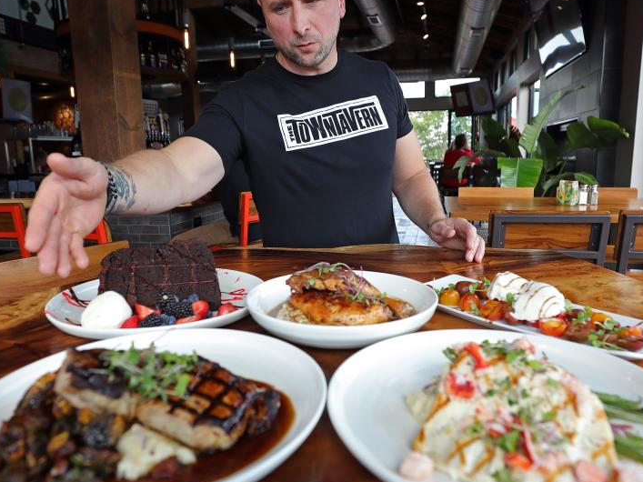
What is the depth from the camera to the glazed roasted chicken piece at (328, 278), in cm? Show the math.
Edges: (286, 282), (377, 288)
True span parallel to the image plane: about 22.4 cm
Span in the image = sqrt((377 - 286)^2 + (288 - 282)^2) = 91 px
Focal length: about 450 px
Distance = focal length * true span / span in the image = 450 * 22.4 / 91 = 110.8 cm
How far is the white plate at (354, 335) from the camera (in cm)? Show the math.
Edges: (248, 313), (438, 304)
True span parallel to the image plane: about 38.6 cm
Span in the image = sqrt((438 - 248)^2 + (313 - 304)^2) = 190 px
Distance = focal length * true span / span in the image = 450 * 38.6 / 190 = 91.4 cm
